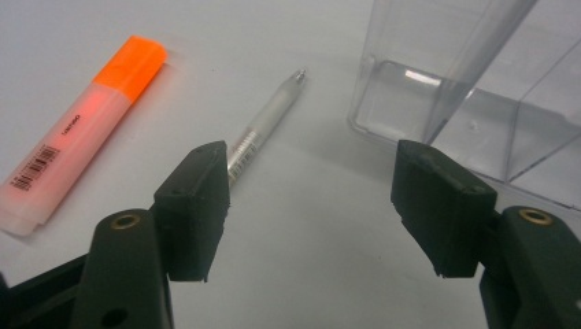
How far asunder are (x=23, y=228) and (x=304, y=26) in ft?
0.637

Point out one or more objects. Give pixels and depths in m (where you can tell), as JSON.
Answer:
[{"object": "orange highlighter", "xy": [82, 135], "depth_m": 0.148}, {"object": "clear plastic organizer", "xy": [465, 88]}, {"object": "clear pen", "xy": [265, 126]}]

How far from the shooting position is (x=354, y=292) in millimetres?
125

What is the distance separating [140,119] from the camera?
168 mm

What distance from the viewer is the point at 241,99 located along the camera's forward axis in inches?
6.85

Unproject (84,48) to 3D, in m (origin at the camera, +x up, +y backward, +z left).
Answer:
(0.078, -0.196, 0.136)

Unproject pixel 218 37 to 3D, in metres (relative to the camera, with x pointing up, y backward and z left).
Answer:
(0.086, -0.198, 0.047)

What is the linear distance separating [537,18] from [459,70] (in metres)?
0.081

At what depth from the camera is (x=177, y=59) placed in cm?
19.0

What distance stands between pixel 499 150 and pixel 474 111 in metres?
0.026

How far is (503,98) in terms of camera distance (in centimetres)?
17.2

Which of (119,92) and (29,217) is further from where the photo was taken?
(119,92)

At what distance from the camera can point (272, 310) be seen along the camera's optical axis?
12.3cm

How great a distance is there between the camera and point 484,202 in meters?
0.071

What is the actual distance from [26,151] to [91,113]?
4.4 cm

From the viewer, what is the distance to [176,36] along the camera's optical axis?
0.200m

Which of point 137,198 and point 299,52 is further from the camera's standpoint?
point 299,52

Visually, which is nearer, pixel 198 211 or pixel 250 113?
pixel 198 211
